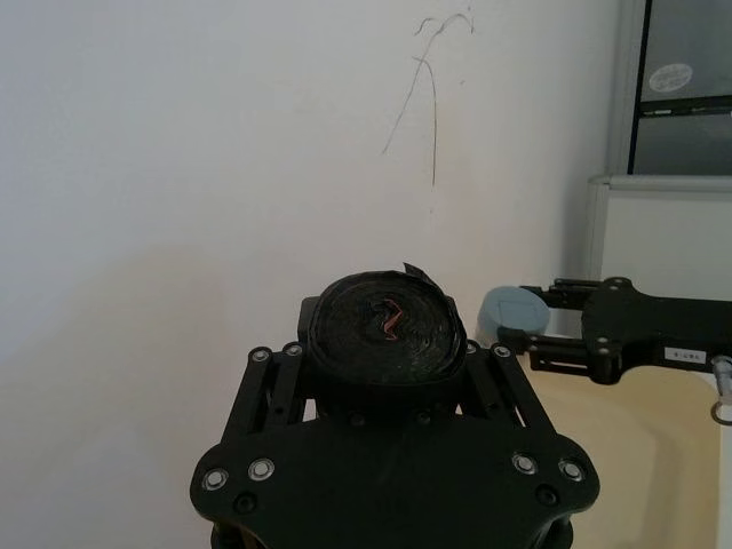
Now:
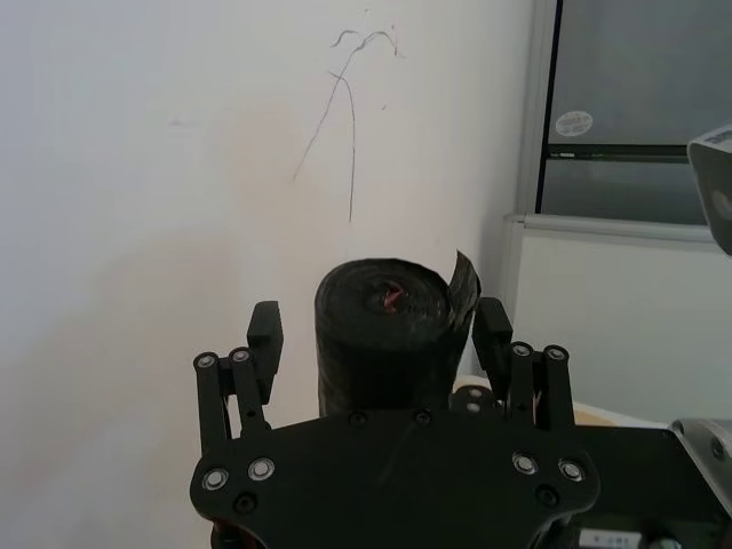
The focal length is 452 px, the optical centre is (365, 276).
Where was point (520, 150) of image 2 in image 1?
[610, 110]
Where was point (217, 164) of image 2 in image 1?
[327, 143]
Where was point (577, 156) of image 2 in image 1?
[674, 112]
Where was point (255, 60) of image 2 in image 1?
[353, 56]
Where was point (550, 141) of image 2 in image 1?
[644, 98]
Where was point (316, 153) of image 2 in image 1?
[403, 129]
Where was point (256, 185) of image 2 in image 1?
[356, 159]
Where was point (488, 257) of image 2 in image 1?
[574, 217]
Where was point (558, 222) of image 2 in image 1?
[648, 182]
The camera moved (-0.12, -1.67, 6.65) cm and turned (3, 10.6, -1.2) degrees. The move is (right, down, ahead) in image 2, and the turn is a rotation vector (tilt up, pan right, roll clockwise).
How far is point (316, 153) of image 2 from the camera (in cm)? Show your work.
Same point in image 1: (403, 129)
Lens distortion: small
With the camera's turn undone = (403, 129) rotated by (-3, -10.6, 1.2) degrees = (322, 155)
Shift in x = 322 − 316 = 6 px, too small to triangulate
Estimated depth ≈ 35.3 cm
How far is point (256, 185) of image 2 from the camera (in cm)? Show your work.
Same point in image 1: (356, 159)
Lens distortion: small
With the camera's turn undone = (356, 159) rotated by (-3, -10.6, 1.2) degrees = (274, 181)
Shift in x = 274 − 256 = 18 px
Pixels from centre = 274 − 365 = -91 px
Depth = (focal length × move right − pixels from centre × move ahead) / shift = (452 × (-0.12) − (-91) × 6.65) / 18 = (-54.24 − (-605.15)) / 18 = 550.91 / 18 = 30.6 cm
